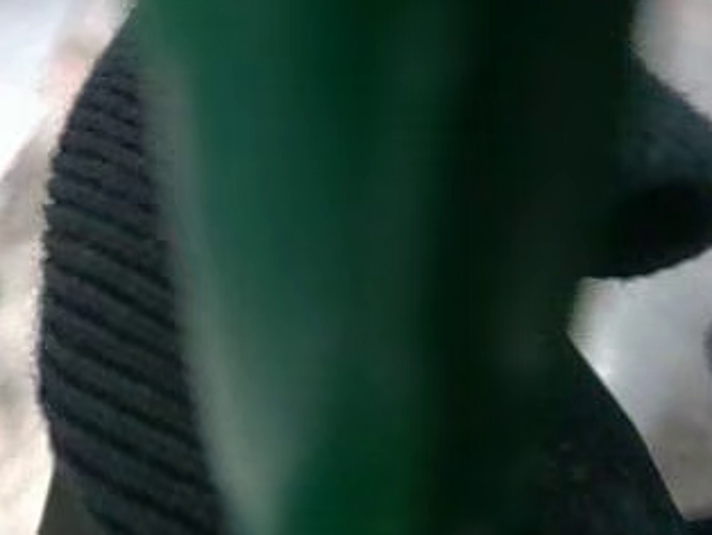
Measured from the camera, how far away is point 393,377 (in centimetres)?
6.4

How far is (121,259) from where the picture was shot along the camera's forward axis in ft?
0.23

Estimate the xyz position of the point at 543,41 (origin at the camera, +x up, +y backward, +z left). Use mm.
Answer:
(14, -58, -12)

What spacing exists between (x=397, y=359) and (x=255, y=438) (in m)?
0.01

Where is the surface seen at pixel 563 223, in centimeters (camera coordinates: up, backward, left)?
(0.3, -6.9, -1.5)

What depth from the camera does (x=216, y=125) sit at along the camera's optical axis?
0.196ft

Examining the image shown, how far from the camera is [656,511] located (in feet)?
0.24

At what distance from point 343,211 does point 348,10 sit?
14mm

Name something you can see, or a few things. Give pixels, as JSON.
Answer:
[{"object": "green hanger", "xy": [361, 193]}]

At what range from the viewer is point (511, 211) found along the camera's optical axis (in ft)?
0.21

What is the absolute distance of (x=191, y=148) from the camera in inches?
2.46

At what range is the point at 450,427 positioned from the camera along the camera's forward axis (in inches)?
2.62

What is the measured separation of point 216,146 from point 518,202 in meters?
0.02

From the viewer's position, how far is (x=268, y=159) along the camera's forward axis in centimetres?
5.9
